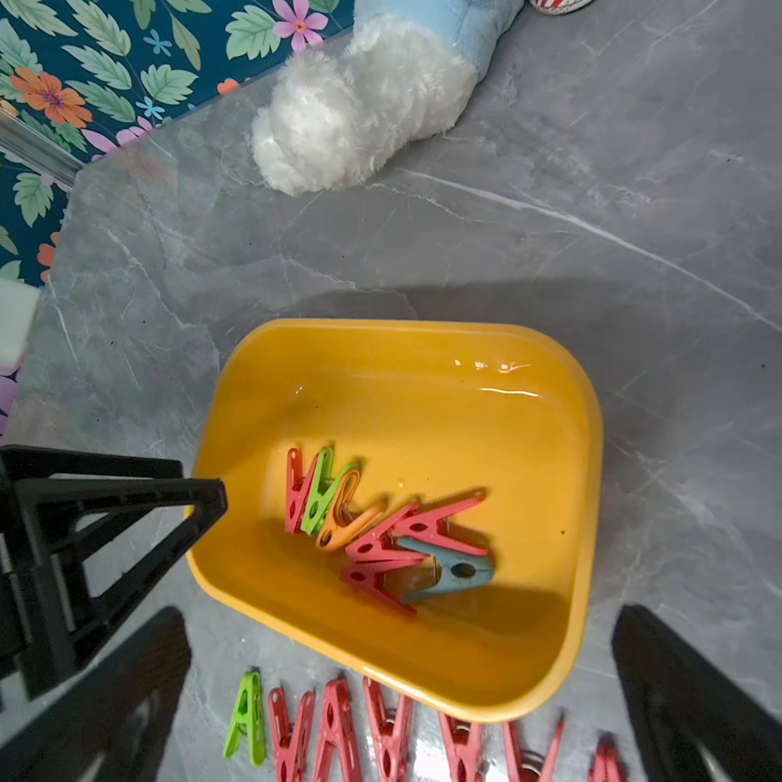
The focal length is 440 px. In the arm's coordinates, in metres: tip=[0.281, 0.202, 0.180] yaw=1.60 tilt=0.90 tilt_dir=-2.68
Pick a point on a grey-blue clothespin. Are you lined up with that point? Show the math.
Grey-blue clothespin: pixel (464, 568)
Where the gripper would land if lowered vertically: (536, 581)
Offset right in the image ~ -0.040 m
Offset up in the image ~ 0.004 m
Image right, in the arm's axes = (cos(yaw), sin(yaw)) = (cos(1.60), sin(1.60)) = (-0.029, 1.000)
Image up, in the arm's axes = (-sin(yaw), cos(yaw)) = (-1.000, -0.029)
Move = offset right * image right + offset up * image up = -0.040 * (-0.029, 1.000) + 0.004 * (-1.000, -0.029) = (-0.003, -0.040) m
Goal = tip + move = (0.281, 0.202) + (-0.003, -0.040) = (0.278, 0.162) m
Distance to move = sqrt((-0.003)**2 + (-0.040)**2) = 0.040 m
Lined up (within 0.02 m)? 0.040 >= 0.02, so no
